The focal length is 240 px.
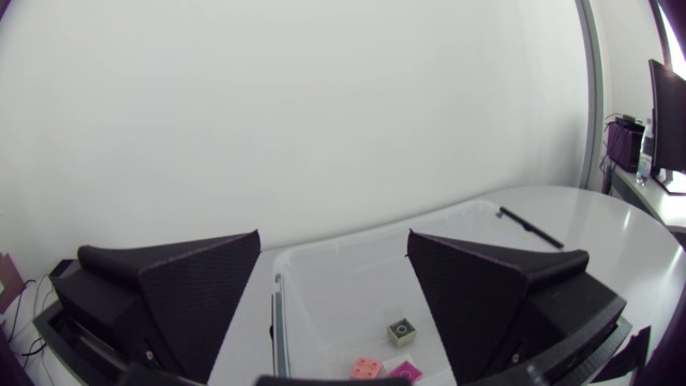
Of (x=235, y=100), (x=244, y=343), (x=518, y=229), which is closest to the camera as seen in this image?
(x=518, y=229)

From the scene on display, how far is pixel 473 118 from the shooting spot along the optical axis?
0.575m

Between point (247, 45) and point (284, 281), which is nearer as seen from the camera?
point (284, 281)

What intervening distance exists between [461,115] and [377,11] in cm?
33.8

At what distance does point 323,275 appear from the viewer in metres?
0.256

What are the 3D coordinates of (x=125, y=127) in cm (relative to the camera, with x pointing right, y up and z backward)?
(-48.6, 11.2, -40.8)

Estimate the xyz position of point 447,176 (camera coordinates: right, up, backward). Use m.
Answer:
(0.311, -0.004, -0.609)

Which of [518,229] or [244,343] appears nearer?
[518,229]

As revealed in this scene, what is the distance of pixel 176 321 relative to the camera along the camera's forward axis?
0.046 meters

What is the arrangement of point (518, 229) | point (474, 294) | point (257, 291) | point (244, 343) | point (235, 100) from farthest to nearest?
point (235, 100)
point (257, 291)
point (244, 343)
point (518, 229)
point (474, 294)

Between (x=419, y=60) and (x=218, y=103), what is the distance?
0.461 meters

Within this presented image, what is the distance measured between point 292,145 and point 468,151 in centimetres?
47.6

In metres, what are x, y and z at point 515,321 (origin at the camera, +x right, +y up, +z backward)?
(0.043, -0.035, -0.037)

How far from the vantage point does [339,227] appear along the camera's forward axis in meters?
0.586

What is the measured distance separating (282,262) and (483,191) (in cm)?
67.5

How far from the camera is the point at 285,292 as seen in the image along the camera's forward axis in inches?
8.49

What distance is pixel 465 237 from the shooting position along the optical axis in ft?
0.947

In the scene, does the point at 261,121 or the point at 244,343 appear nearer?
the point at 244,343

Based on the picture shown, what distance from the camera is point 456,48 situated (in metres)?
0.507

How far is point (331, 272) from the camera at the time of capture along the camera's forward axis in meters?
0.258

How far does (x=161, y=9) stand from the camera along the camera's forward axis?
0.347 metres

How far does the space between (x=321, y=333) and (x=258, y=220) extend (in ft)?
1.066

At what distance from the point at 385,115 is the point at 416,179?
18.5 cm
